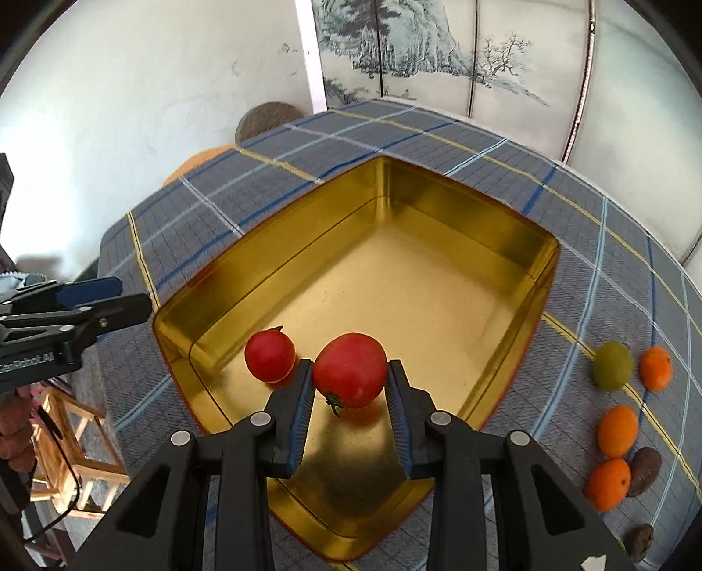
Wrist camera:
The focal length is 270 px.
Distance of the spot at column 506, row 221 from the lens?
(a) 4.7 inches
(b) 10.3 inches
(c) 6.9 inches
(c)
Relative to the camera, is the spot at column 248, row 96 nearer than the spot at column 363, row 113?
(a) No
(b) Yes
(a)
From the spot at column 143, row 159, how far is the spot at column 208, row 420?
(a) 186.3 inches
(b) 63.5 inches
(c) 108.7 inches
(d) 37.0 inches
(b)
